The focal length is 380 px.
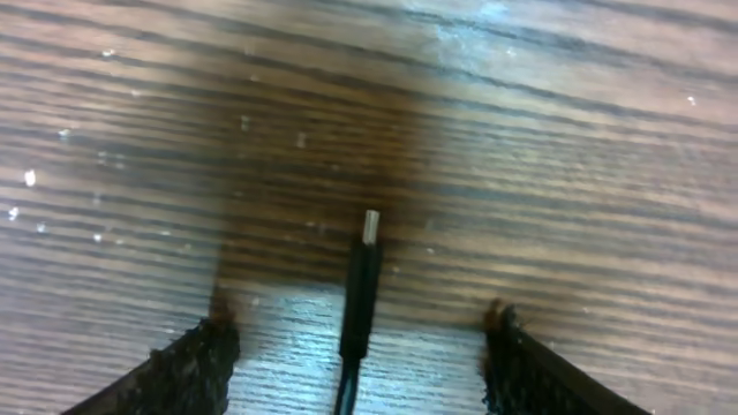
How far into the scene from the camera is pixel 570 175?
86mm

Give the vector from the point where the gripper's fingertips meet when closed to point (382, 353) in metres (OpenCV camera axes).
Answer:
(0.005, 0.004, 0.004)

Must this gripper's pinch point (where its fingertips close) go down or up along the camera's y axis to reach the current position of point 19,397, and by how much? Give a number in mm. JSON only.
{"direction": "down", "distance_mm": 19}

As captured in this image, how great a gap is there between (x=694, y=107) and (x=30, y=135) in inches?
5.89

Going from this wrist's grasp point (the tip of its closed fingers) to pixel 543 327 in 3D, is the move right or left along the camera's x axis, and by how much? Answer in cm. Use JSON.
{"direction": "right", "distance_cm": 4.6}

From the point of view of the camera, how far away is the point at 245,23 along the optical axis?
0.078m

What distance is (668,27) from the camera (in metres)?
0.078

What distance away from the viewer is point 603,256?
91 millimetres

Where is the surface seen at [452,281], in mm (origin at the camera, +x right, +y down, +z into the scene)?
(22, 19, 93)

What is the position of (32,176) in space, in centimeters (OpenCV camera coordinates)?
(-7.9, -0.7, 8.7)

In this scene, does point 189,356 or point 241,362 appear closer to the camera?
point 189,356

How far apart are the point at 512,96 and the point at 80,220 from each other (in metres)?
0.106

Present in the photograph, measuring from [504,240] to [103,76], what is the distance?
9.9cm

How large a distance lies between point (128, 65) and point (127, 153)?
0.064ft

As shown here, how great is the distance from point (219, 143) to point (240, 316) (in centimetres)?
4.4

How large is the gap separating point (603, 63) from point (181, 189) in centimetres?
9.9

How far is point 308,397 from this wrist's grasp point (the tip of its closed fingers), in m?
0.025

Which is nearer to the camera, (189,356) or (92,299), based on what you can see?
(189,356)

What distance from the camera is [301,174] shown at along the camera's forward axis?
8.7 centimetres

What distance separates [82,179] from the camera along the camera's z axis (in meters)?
0.087

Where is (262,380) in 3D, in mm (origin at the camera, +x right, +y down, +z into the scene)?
(-28, 48, 102)

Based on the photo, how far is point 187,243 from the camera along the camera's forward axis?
0.091m

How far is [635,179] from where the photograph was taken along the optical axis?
3.39 inches

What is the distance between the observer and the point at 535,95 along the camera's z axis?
81 mm
